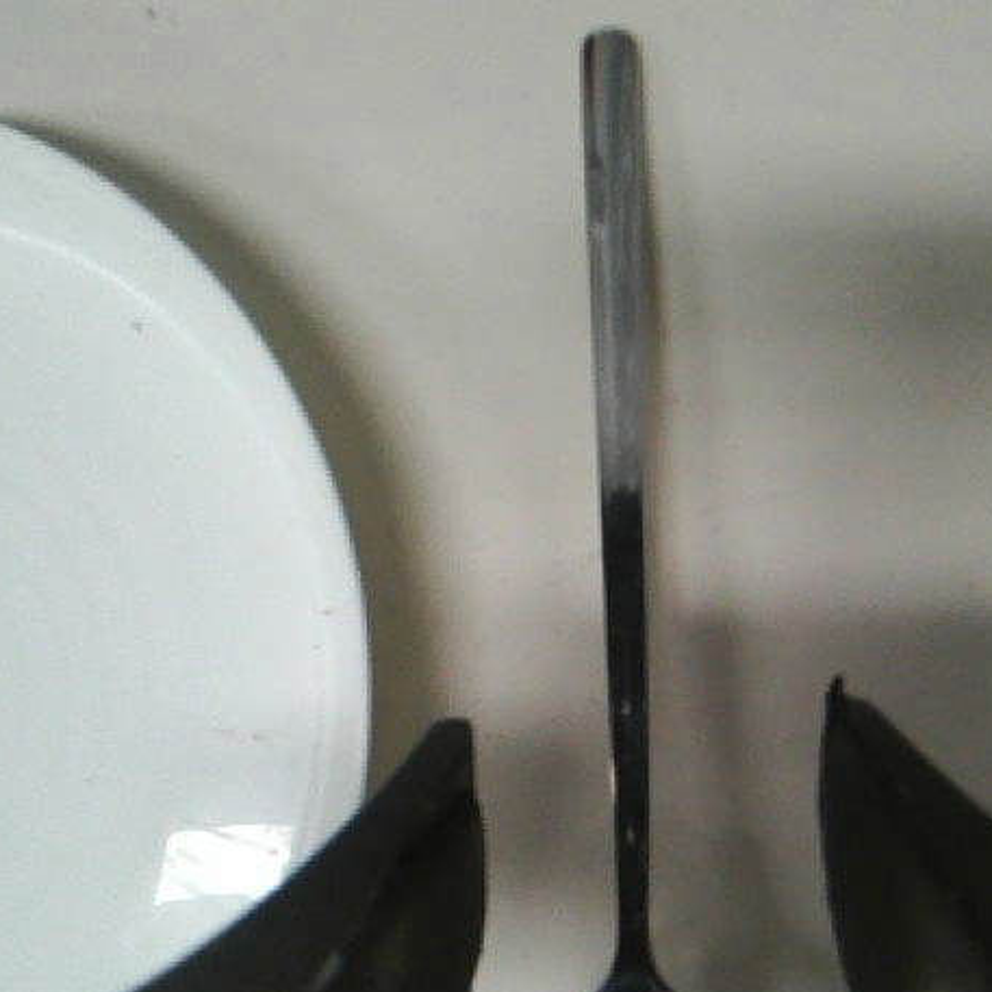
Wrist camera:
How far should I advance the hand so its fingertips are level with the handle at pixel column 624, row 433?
approx. 2.5 inches
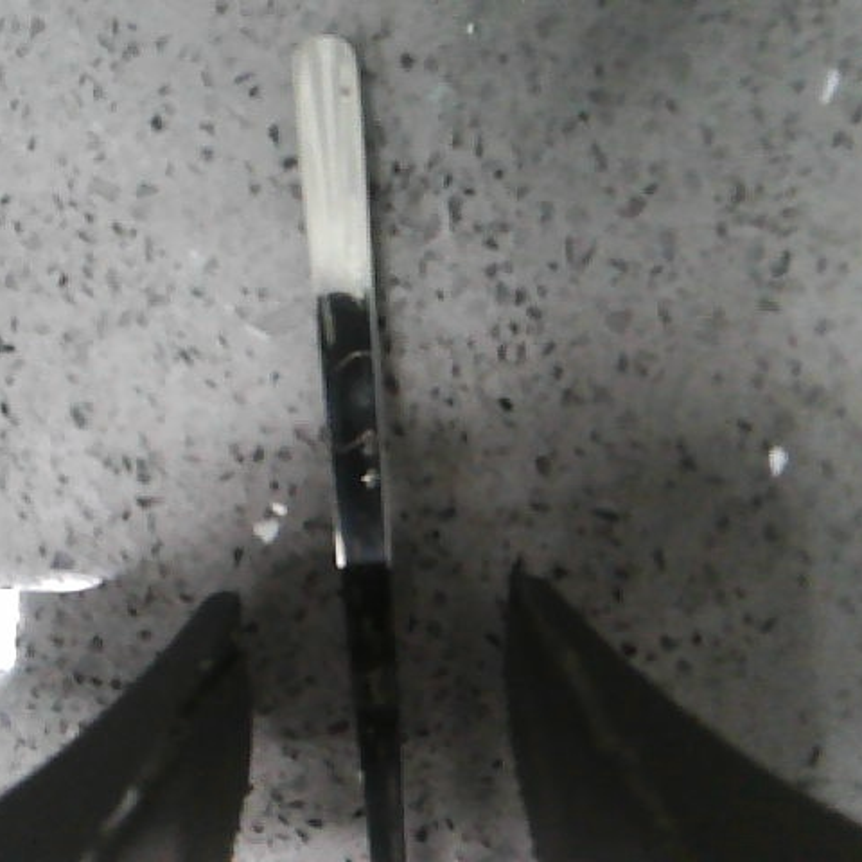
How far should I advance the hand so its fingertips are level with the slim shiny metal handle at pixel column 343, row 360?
approx. 0.7 inches
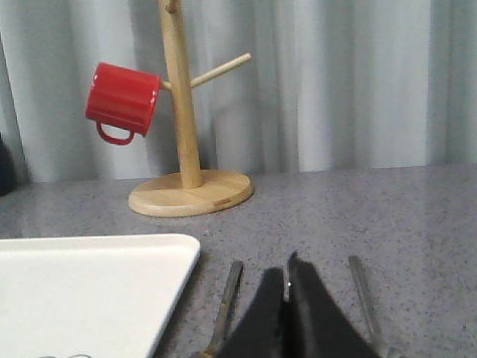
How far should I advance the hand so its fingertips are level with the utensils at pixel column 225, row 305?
approx. 7.9 inches
